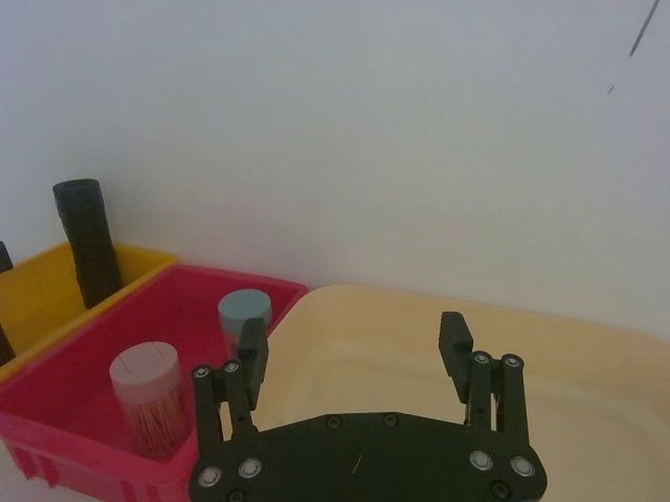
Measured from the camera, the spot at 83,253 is 47.9 cm away.
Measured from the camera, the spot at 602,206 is 33.1 cm away.
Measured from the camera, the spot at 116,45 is 42.6 cm away.
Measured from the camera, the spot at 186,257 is 51.3 cm away.
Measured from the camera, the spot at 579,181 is 33.0 cm away.
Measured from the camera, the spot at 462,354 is 15.7 cm away.
